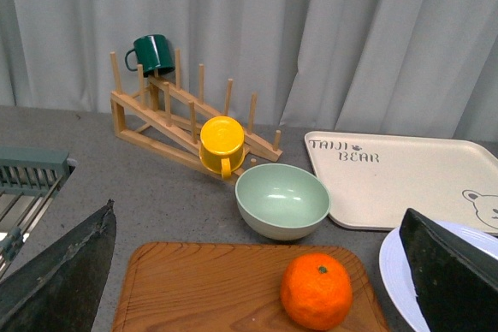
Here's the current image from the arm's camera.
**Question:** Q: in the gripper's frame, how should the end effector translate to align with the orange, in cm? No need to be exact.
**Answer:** Right 8 centimeters / down 23 centimeters

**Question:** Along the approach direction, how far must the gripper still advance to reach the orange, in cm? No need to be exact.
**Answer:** 15 centimeters

